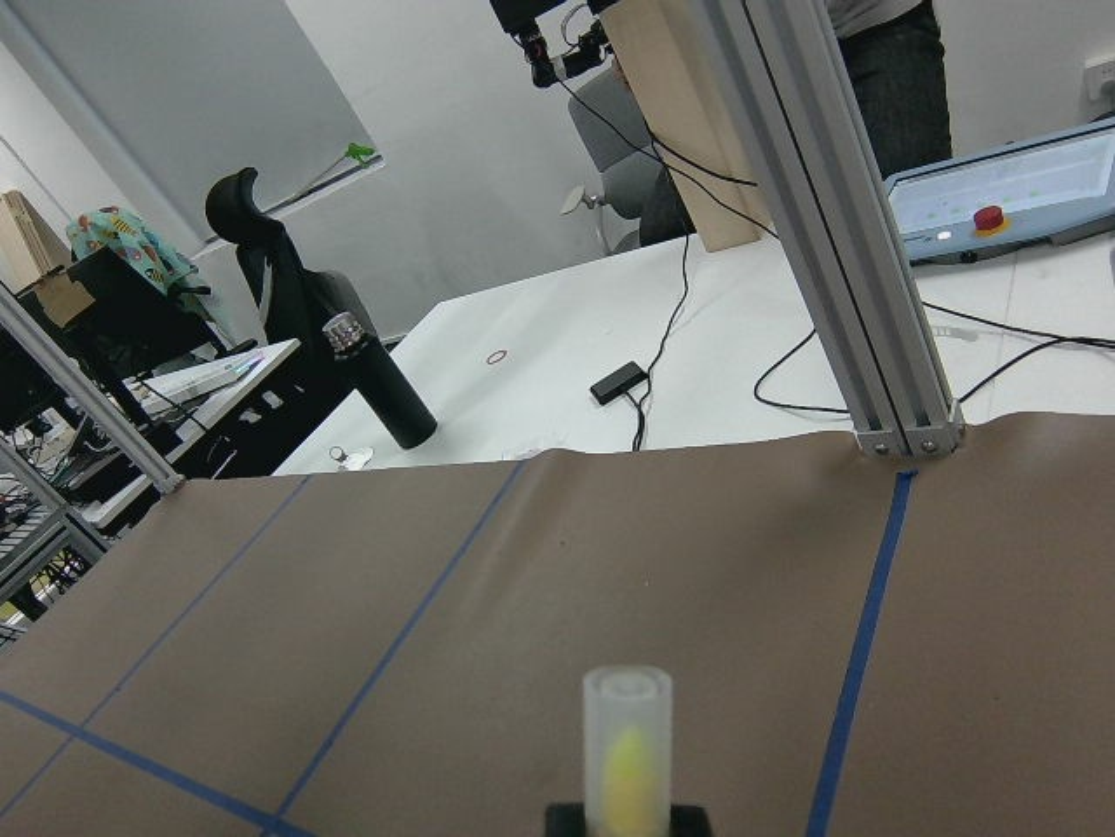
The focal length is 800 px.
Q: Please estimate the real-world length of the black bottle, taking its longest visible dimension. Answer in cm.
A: Roughly 23.1 cm at its longest.
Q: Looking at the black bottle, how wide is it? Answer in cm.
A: About 6.5 cm across.
